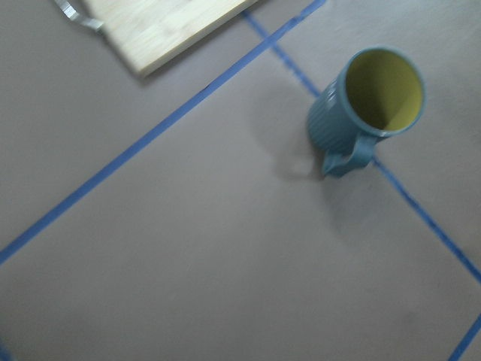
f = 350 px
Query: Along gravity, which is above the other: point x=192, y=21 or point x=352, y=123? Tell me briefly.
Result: Point x=352, y=123 is higher.
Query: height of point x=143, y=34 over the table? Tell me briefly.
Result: Its height is 0.6 inches.
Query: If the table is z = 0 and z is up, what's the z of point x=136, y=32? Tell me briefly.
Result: It's 0.6 inches up.
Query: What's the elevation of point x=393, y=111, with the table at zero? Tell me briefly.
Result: It's 2.0 inches up.
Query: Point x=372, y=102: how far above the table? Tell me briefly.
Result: Its height is 1.1 inches.
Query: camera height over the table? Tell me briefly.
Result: It's 14.2 inches up.
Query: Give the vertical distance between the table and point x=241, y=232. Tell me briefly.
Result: It's 0.0 inches up.
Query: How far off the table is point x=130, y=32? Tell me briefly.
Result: It's 0.6 inches up.
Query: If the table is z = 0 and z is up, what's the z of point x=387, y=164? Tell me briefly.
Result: Its height is 0.0 inches.
